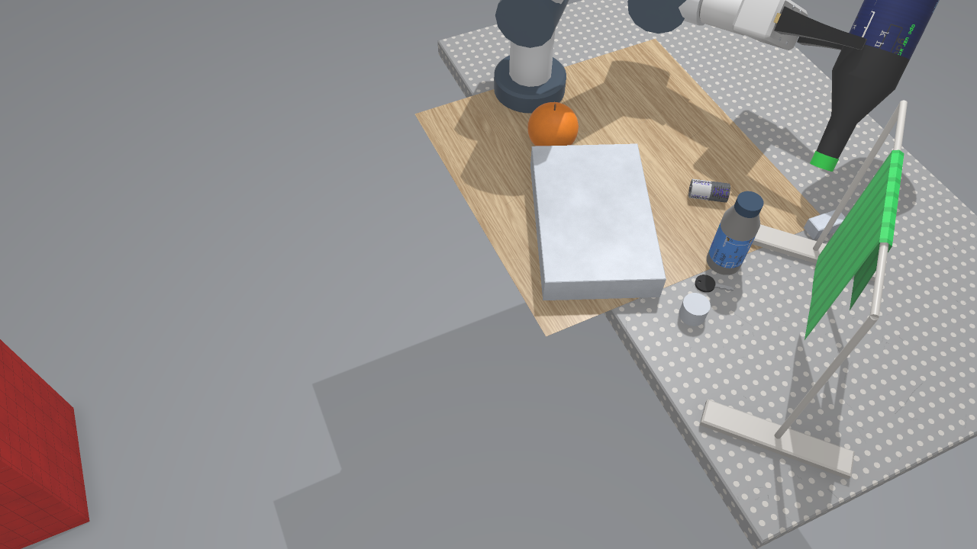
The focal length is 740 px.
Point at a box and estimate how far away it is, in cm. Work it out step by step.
Pixel: (594, 223)
Edges: (536, 227), (653, 216)
Span in the image = √((653 − 536)² + (227 − 216)²) = 118 px
True span ≈ 15.0 cm
Distance from the camera = focal length × true span ÷ span in the image = 740 × 15.0 ÷ 118 = 94.1 cm
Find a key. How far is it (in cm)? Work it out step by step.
Pixel: (709, 284)
Edges: (696, 281), (733, 290)
Span in the image = √((733 − 696)² + (290 − 281)²) = 38 px
True span ≈ 4.7 cm
Distance from the camera = focal length × true span ÷ span in the image = 740 × 4.7 ÷ 38 = 91.5 cm
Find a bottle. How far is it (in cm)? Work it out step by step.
Pixel: (735, 234)
Edges: (719, 225), (752, 240)
Span in the image = √((752 − 719)² + (240 − 225)²) = 36 px
True span ≈ 4.2 cm
Distance from the camera = focal length × true span ÷ span in the image = 740 × 4.2 ÷ 36 = 86.3 cm
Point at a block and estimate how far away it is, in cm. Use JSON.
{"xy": [820, 223], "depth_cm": 96.1}
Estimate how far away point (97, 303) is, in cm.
203.5
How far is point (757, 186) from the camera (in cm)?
102.6
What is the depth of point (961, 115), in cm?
247.1
